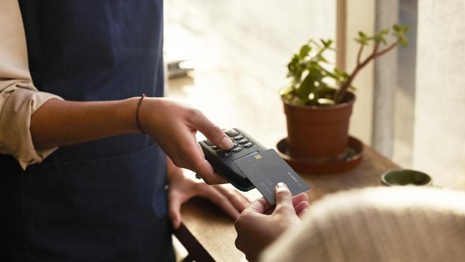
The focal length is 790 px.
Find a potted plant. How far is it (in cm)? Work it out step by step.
Pixel: (326, 95)
Edge pixels: (290, 155), (394, 24)
Apparent size = √((394 − 290)² + (155 − 24)²) = 167 px
Real size ≈ 26.1 cm
Depth = focal length × real size ÷ apparent size = 790 × 26.1 ÷ 167 = 123.5 cm
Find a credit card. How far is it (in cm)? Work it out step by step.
Pixel: (270, 173)
Edge pixels: (236, 159), (308, 190)
Apparent size = √((308 − 236)² + (190 − 159)²) = 78 px
Real size ≈ 9.4 cm
Depth = focal length × real size ÷ apparent size = 790 × 9.4 ÷ 78 = 95.2 cm
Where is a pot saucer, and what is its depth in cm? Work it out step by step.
Pixel: (324, 163)
Edge pixels: (284, 160), (361, 158)
Apparent size = √((361 − 284)² + (160 − 158)²) = 77 px
Real size ≈ 12.0 cm
Depth = focal length × real size ÷ apparent size = 790 × 12.0 ÷ 77 = 123.1 cm
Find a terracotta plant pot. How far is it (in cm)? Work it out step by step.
Pixel: (318, 129)
Edge pixels: (287, 138), (348, 118)
Apparent size = √((348 − 287)² + (138 − 118)²) = 64 px
Real size ≈ 10.1 cm
Depth = focal length × real size ÷ apparent size = 790 × 10.1 ÷ 64 = 124.7 cm
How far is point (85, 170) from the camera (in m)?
1.09
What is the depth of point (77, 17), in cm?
105.8
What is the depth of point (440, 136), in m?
1.33
